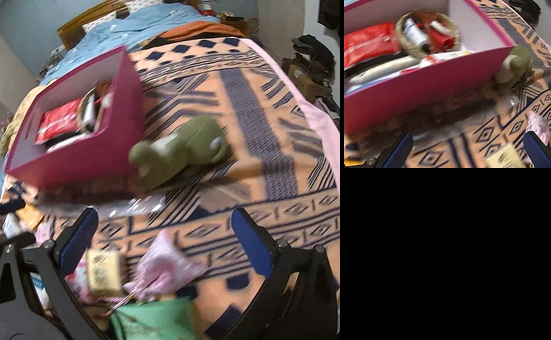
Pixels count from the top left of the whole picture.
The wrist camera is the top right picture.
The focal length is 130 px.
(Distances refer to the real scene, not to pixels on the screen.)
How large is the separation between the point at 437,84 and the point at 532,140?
0.451 ft

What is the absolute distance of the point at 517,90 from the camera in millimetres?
267

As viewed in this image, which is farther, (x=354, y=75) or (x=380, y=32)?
(x=380, y=32)

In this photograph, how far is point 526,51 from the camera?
10.03 inches

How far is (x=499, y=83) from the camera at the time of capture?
25.5 cm

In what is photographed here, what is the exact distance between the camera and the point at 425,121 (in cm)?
21.2

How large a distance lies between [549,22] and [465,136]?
5.386 feet

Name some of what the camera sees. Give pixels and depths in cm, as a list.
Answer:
- basket [426, 34]: 27.0 cm

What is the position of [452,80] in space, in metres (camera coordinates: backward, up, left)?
(-0.194, 0.005, -0.007)

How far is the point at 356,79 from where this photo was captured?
0.220m

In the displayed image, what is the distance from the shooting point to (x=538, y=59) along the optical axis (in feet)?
1.087

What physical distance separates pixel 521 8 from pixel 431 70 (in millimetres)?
1595

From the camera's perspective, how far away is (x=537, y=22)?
4.105ft

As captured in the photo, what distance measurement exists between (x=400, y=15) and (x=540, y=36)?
1.644 meters

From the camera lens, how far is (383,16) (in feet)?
0.895

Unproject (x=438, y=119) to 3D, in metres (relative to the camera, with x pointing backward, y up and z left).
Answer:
(-0.217, -0.058, 0.016)

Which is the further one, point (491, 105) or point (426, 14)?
point (426, 14)

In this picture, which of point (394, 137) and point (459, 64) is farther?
point (394, 137)
